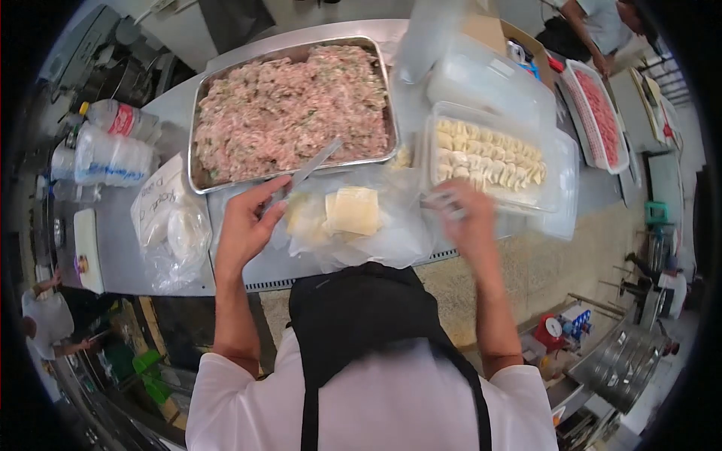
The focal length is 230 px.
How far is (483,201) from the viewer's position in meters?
0.262

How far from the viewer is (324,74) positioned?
1.427 feet

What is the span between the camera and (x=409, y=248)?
475 millimetres

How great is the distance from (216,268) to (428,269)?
1.335 meters

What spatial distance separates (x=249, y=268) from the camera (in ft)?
1.694

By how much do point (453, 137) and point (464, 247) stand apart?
0.217 metres

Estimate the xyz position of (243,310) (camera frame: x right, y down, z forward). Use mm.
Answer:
(-166, 121, 282)

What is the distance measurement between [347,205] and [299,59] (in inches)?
14.99

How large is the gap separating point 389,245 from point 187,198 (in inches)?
18.76

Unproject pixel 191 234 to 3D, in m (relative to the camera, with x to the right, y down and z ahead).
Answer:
(-0.387, 0.022, 0.425)

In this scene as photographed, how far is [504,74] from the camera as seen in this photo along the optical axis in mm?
415

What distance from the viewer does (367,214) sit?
45.8 centimetres

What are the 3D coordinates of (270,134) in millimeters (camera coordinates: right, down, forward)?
(-191, -193, 438)

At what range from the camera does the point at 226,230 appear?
0.816 ft

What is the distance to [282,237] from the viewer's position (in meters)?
0.485

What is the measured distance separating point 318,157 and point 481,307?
33.4 cm

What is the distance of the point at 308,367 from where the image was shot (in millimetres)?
199
